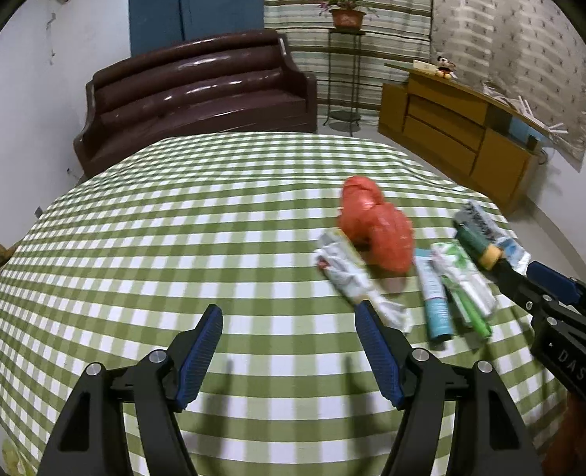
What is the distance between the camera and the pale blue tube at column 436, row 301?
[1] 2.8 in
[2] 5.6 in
2
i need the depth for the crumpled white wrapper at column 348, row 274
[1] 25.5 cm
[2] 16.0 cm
2
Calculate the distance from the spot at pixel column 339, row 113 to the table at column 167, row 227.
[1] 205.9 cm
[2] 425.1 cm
1
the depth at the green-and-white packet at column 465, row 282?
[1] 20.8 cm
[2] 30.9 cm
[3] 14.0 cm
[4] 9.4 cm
3
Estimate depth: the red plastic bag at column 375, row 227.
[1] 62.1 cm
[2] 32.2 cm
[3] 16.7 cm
3
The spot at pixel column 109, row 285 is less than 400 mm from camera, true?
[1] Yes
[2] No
1
